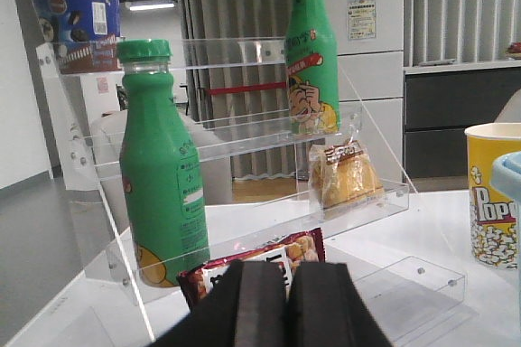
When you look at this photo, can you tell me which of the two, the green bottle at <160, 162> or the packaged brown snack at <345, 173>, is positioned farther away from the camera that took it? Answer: The packaged brown snack
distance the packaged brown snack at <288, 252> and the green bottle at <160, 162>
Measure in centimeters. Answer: 13.5 centimetres
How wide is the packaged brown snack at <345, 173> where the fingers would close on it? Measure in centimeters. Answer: 7.7 centimetres
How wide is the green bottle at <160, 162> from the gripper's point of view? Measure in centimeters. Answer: 6.3 centimetres
